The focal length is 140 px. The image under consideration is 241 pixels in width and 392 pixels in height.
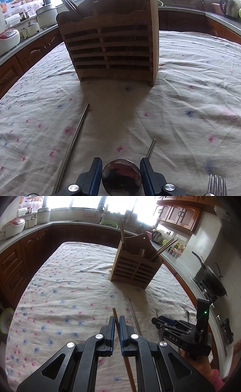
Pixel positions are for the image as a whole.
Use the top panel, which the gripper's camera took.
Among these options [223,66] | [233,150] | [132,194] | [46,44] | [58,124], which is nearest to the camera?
[132,194]

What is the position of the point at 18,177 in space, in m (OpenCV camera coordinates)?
(-0.135, 0.095, 0.124)

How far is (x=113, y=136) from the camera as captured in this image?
0.156 metres

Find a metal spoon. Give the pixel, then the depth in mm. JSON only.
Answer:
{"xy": [121, 179], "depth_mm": 94}

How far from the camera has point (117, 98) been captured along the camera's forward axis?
8.11 inches

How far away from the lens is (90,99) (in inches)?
8.40

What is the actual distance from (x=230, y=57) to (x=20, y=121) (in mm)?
512

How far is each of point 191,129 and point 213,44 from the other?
1.213 ft

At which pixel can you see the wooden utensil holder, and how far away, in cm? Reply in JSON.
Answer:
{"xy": [112, 46], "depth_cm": 19.9}

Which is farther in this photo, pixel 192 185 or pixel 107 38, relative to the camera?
pixel 107 38

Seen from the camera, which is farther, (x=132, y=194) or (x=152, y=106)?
(x=152, y=106)

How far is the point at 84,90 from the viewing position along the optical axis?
23.6 cm

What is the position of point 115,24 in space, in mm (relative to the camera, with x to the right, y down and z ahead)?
(-6, -101, 172)

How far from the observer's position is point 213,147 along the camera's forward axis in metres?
0.123

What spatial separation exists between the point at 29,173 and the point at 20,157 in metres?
0.037

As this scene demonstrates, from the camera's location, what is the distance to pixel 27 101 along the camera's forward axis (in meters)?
0.252

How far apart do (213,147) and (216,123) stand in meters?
0.036

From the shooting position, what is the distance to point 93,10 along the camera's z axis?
0.549ft

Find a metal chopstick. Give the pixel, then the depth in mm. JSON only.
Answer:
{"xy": [72, 144], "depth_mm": 154}

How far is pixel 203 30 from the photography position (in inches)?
40.74
